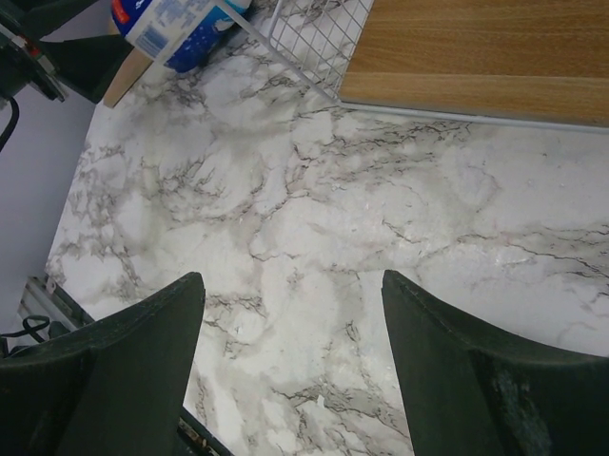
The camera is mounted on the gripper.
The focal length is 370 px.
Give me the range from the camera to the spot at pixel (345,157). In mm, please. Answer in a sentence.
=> The camera sees the spot at pixel (345,157) at a depth of 274 millimeters.
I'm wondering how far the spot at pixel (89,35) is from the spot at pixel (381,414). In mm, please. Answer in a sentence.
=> Between the spot at pixel (381,414) and the spot at pixel (89,35), the distance is 786 millimeters.
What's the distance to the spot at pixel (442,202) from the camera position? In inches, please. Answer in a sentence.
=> The estimated depth of the spot at pixel (442,202) from the camera is 8.6 inches.
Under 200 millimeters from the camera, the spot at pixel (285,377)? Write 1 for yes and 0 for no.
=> 0
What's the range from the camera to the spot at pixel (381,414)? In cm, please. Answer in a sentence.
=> The distance from the camera to the spot at pixel (381,414) is 21.6 centimeters.
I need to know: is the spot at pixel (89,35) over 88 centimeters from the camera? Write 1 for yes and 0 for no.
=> 0
